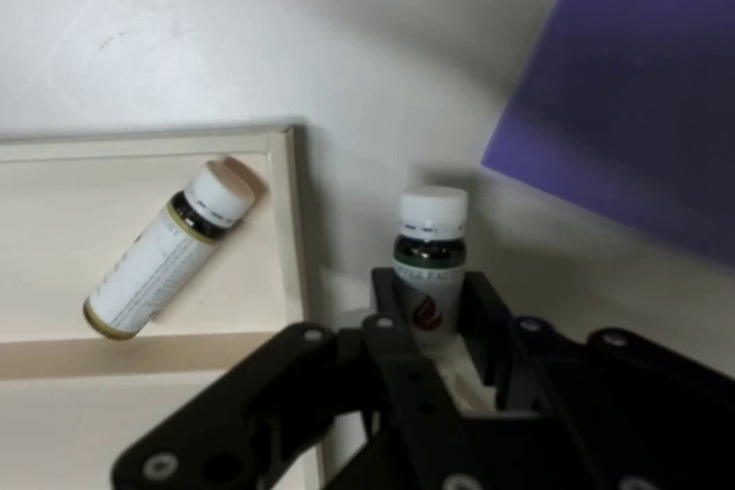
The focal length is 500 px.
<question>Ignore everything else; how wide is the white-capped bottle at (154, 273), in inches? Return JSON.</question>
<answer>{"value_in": 1.0}</answer>
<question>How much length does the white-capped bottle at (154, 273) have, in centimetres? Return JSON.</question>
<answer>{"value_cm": 8.3}</answer>
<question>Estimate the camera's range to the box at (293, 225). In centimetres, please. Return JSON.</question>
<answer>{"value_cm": 17.5}</answer>
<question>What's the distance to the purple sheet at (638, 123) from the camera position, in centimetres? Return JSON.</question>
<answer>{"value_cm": 18.2}</answer>
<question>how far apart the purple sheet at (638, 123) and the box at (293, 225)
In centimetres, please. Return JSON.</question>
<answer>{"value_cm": 13.1}</answer>
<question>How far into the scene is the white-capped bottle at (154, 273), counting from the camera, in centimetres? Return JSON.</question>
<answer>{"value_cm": 17.9}</answer>
